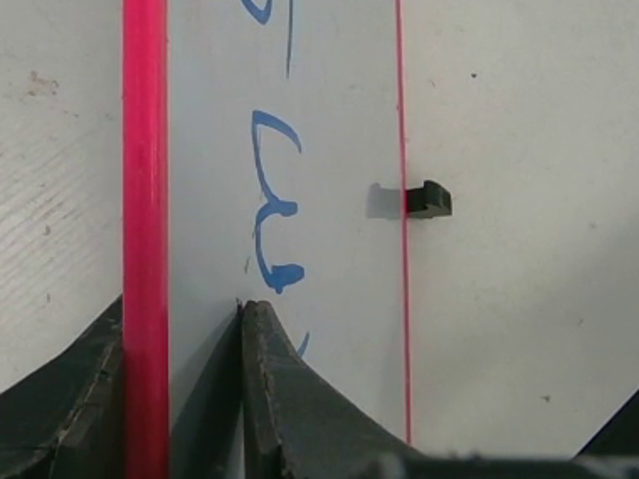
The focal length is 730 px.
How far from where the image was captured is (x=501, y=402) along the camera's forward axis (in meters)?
0.436

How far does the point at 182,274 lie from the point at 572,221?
0.385 meters

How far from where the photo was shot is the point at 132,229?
112 mm

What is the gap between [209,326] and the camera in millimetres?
128

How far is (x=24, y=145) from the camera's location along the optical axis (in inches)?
13.84

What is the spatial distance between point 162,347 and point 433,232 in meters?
0.330

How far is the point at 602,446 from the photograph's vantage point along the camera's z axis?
456 millimetres

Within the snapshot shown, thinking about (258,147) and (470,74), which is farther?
(470,74)

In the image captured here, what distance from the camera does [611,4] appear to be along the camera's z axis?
48.4cm

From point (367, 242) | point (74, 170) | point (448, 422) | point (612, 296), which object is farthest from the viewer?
point (612, 296)

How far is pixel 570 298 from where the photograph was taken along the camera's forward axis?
1.500 ft

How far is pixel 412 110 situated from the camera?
431 mm

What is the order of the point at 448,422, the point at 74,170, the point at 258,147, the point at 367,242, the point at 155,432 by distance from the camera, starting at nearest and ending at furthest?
1. the point at 155,432
2. the point at 258,147
3. the point at 367,242
4. the point at 74,170
5. the point at 448,422

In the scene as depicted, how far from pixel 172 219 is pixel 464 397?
342mm

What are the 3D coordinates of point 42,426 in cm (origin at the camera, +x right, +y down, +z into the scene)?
(-3.2, 2.1, 8.0)

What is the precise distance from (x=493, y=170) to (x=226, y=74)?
0.325 m

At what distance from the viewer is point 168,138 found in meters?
0.115

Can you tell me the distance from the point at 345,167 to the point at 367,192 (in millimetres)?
42

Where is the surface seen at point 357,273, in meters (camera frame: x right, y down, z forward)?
(0.013, 0.012, 0.269)

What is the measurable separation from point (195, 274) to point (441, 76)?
0.343 meters

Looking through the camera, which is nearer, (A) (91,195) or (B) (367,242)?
(B) (367,242)

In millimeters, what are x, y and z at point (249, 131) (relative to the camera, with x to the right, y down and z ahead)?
(-15, -23, 156)

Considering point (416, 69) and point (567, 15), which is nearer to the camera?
point (416, 69)
